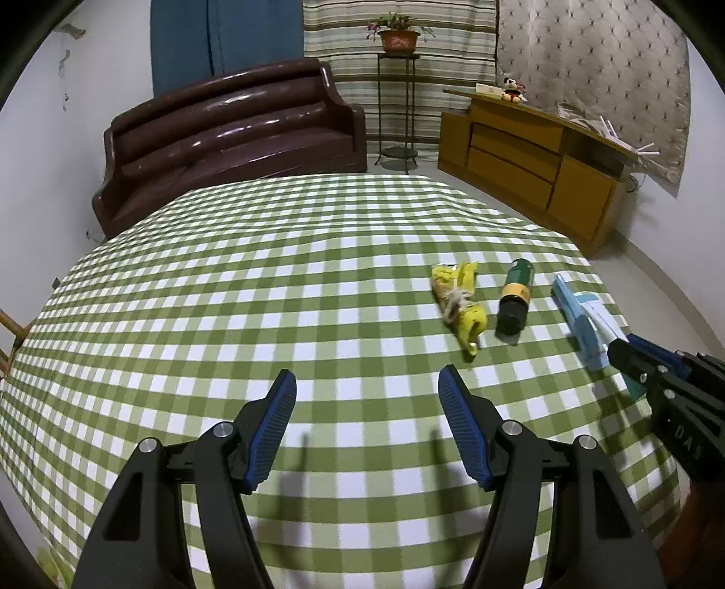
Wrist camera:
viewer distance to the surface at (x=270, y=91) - 1.6 metres
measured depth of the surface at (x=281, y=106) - 1.7 metres
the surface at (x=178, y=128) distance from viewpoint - 1.4 metres
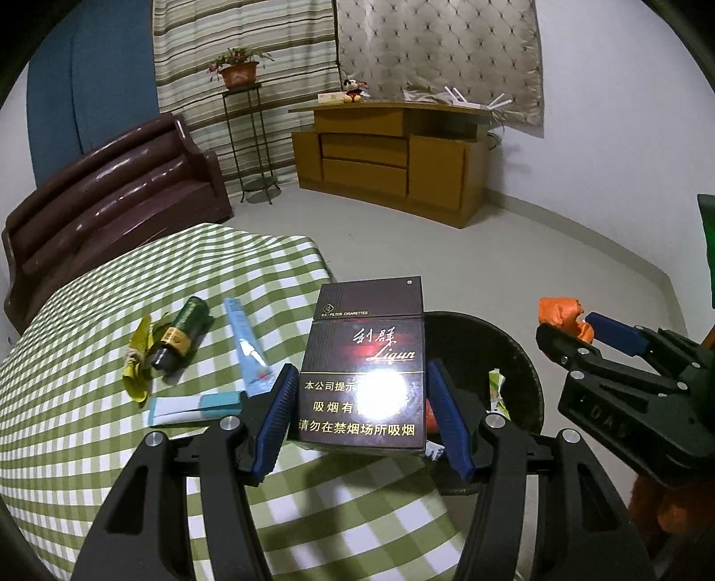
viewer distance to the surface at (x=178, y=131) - 1.5 metres
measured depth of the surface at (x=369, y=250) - 1.4 metres
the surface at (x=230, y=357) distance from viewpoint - 0.2 metres
